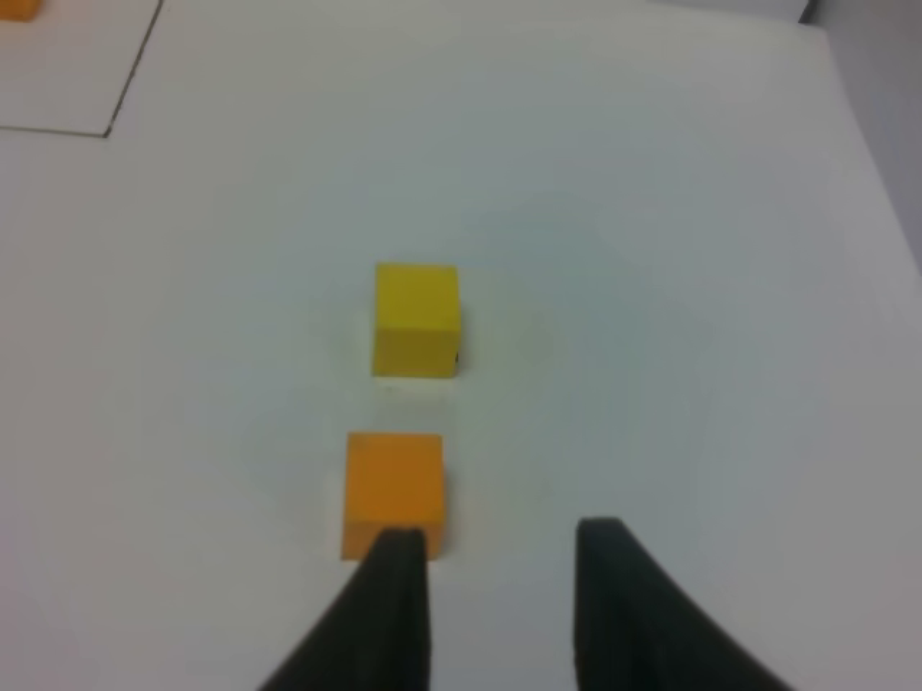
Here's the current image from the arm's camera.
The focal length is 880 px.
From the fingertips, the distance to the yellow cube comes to 11 inches.
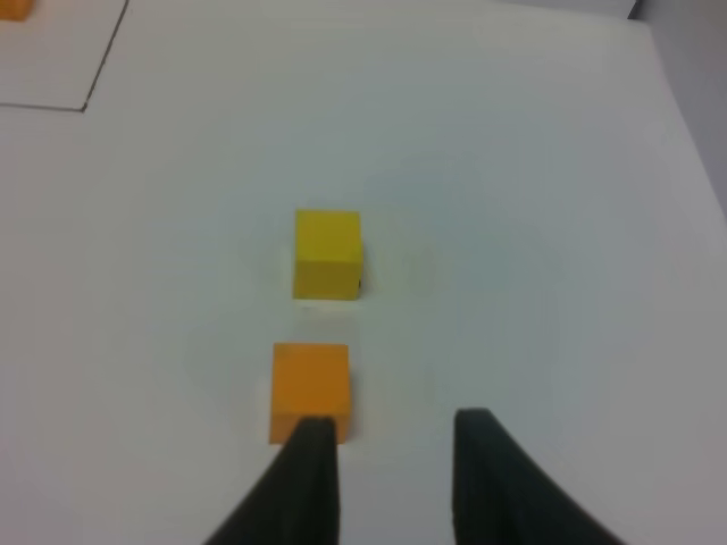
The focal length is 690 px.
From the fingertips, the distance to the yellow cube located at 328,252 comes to 11 inches.
